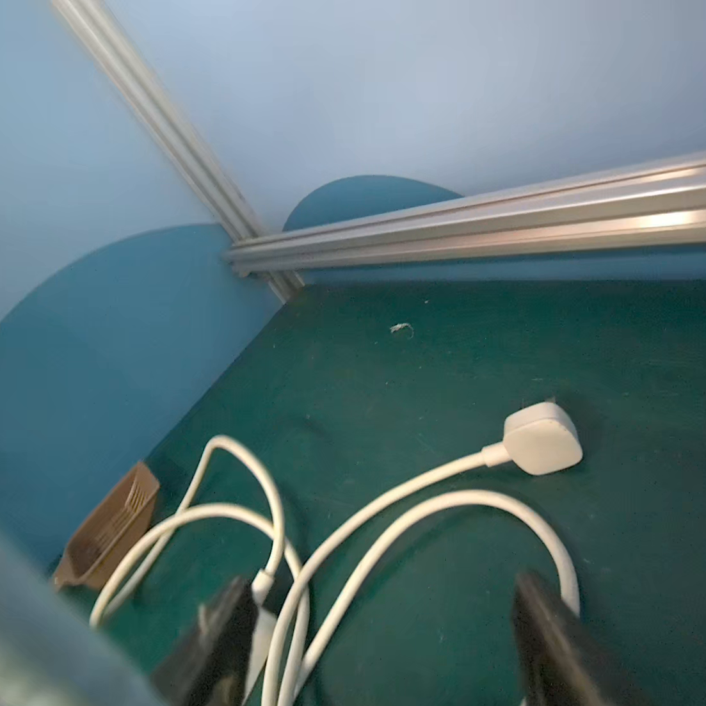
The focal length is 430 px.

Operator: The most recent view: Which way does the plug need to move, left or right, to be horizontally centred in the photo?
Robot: left
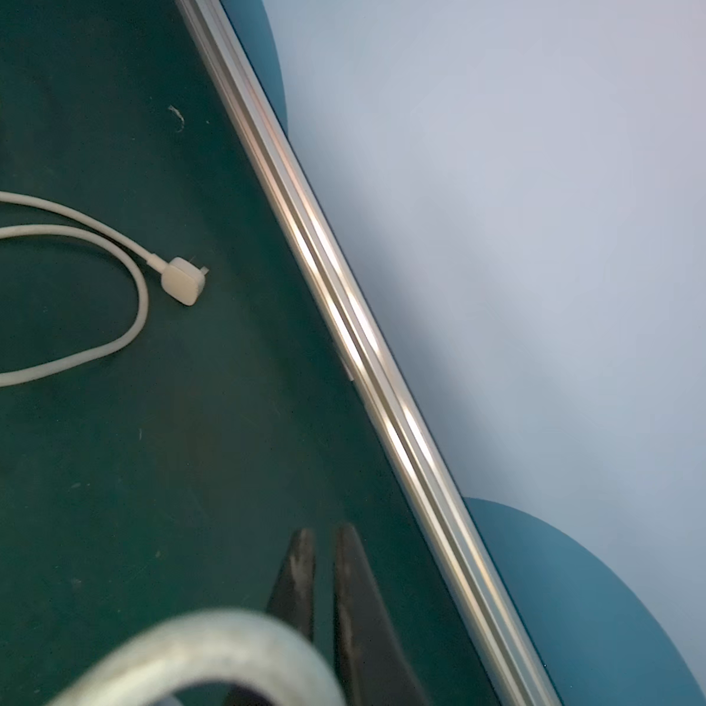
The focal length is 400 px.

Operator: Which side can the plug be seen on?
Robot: left
